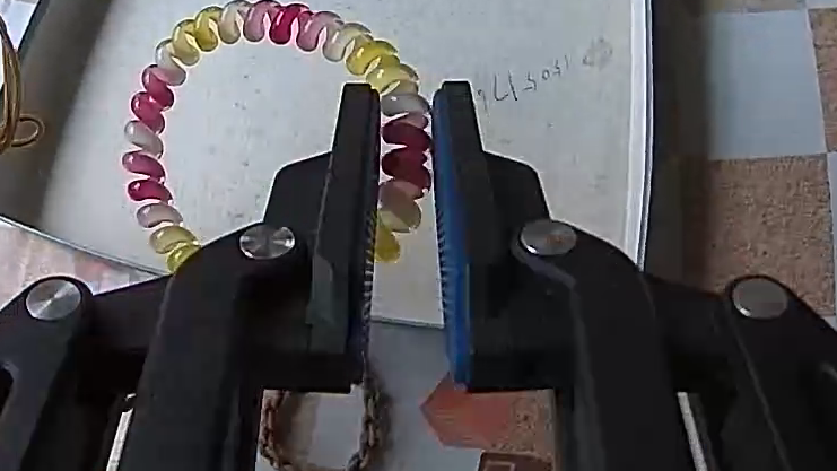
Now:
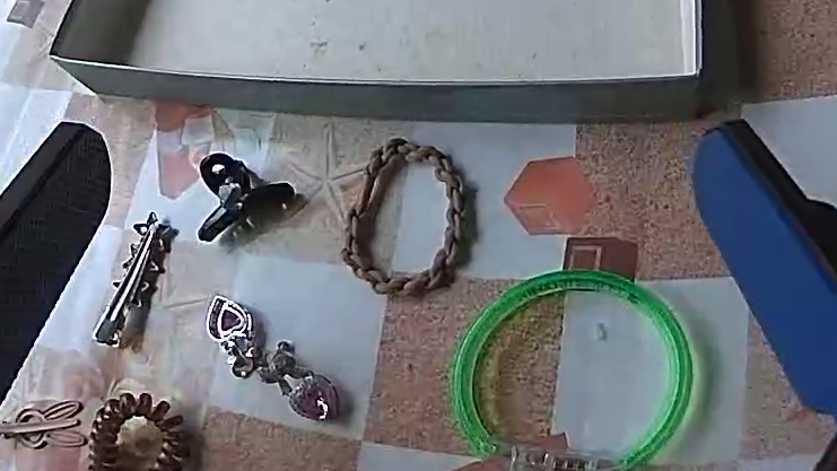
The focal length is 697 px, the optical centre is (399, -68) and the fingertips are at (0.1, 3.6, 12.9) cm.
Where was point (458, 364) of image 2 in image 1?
out of view
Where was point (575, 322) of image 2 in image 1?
out of view
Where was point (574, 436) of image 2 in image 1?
out of view
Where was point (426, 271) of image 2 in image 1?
out of view
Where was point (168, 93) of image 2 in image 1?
[82, 252]
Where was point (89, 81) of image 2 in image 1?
[3, 219]
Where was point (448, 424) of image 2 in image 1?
out of view
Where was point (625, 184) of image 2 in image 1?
[543, 406]
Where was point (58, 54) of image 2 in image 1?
out of view
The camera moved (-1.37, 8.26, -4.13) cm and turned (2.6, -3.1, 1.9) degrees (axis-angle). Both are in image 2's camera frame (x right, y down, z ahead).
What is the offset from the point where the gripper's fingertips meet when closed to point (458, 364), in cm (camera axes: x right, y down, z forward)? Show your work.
In image 1: out of view, so can't triangulate
Depth ≈ 19.2 cm
Right of the camera ≈ 1.9 cm
Down from the camera ≈ 13.8 cm
Offset = (right, down, depth) − fingertips = (1.9, 13.8, 19.2) − (0.1, 3.6, 12.9) = (1.8, 10.2, 6.3) cm
Between the fingers? no
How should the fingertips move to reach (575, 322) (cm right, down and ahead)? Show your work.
In image 1: out of view, so can't triangulate
Depth ≈ 20.4 cm
Right of the camera ≈ 6.0 cm
Down from the camera ≈ 13.2 cm
Offset = (right, down, depth) − fingertips = (6.0, 13.2, 20.4) − (0.1, 3.6, 12.9) = (5.9, 9.6, 7.5) cm
Between the fingers? no
